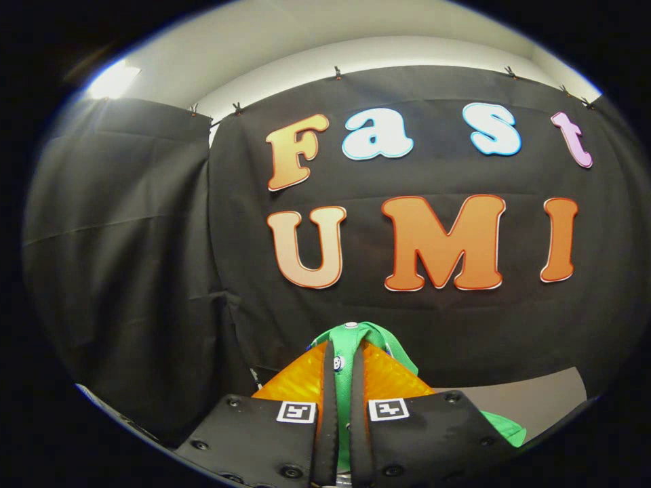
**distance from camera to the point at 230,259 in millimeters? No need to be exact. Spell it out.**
Nine hundred eleven millimetres

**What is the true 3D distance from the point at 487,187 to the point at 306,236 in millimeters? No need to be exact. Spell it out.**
Six hundred fifty-one millimetres

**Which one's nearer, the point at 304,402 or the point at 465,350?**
The point at 304,402

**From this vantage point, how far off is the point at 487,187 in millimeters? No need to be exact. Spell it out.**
Five hundred nine millimetres

